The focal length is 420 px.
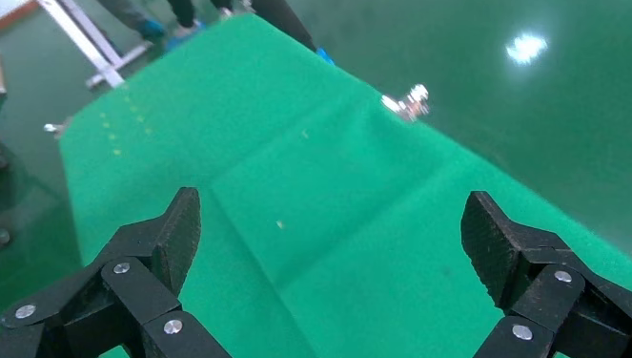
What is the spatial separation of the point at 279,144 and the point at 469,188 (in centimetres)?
33.6

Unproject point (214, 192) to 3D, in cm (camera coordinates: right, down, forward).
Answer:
(-18.1, 2.4, 73.5)

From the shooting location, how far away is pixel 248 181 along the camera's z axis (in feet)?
2.356

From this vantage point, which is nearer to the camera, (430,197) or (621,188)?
(430,197)

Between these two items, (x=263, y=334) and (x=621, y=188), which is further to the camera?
(x=621, y=188)

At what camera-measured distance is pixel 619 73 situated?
4.989 ft

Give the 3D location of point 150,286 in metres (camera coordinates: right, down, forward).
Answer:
(-0.037, 0.024, 0.092)

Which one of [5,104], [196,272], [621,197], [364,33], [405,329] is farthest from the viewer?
[5,104]

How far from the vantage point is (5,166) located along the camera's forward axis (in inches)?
92.92

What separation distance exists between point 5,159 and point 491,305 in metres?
2.762

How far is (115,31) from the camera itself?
317.7 cm

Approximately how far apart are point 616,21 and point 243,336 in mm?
1902

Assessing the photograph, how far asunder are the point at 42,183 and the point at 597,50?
8.577ft

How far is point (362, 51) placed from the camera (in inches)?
82.84

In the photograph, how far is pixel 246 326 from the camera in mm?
559

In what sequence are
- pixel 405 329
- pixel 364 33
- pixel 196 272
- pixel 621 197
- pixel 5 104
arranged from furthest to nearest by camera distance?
pixel 5 104 > pixel 364 33 > pixel 621 197 > pixel 196 272 > pixel 405 329

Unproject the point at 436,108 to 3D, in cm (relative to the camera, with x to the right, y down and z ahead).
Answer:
(49.4, -29.1, 172.2)

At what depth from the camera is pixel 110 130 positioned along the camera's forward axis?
0.992 meters

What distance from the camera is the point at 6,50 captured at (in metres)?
3.678

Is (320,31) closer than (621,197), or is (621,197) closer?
(621,197)

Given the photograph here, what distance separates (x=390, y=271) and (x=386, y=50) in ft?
5.616

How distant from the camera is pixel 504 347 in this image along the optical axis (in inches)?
3.09

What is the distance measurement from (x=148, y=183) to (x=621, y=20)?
1867 millimetres
